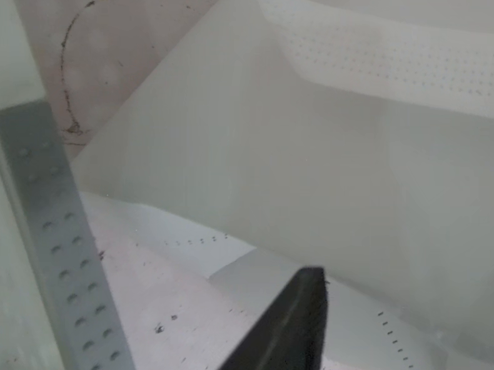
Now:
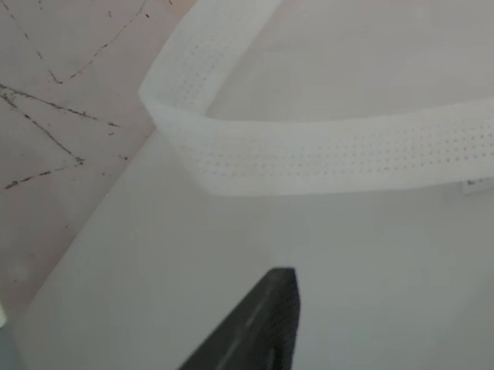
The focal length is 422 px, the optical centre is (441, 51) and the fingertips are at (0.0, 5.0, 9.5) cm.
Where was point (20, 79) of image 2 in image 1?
out of view
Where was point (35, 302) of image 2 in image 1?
[124, 108]
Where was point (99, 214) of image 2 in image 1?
[182, 46]
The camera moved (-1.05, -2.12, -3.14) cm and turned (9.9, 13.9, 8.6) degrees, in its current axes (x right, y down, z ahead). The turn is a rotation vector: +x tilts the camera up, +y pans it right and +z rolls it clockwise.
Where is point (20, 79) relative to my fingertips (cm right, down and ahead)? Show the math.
Same point in image 1: out of view, so can't triangulate
Depth by eye ≈ 19.6 cm
Right of the camera = (x - centre x) · depth / focal length = (20 - 441) · 19.6 / 422 = -19.6 cm
Down from the camera = (y - centre y) · depth / focal length = (79 - 51) · 19.6 / 422 = 1.3 cm
From the fingertips = (right, down, depth) - fingertips = (-19.6, 1.3, 19.6) - (0.0, 5.0, 9.5) = (-19.6, -3.7, 10.1) cm
If I closed now, would that point be between the fingertips? no
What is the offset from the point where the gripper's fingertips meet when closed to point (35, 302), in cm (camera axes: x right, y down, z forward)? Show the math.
Same point in image 1: (124, 108)
Lens distortion: small
Without the rotation = (124, 108) rotated by (-9.9, -13.9, -8.6) degrees = (-81, 285)
Disparity in x = -81 - 35 = -116 px
Pixels from centre = -81 - 441 = -522 px
Depth = (focal length · move right - pixels from centre · move ahead) / disparity = (422 · (-1.05) - (-522) · (-3.14)) / (-116) = (-443.1 - 1639.08) / (-116) = -2082.18 / (-116) = 17.9 cm
Right of the camera ≈ -17.3 cm
Down from the camera ≈ 10.0 cm
From the fingertips = (right, down, depth) - fingertips = (-17.3, 10.0, 17.9) - (0.0, 5.0, 9.5) = (-17.3, 5.0, 8.4) cm
If I closed now, would that point be between the fingertips? no
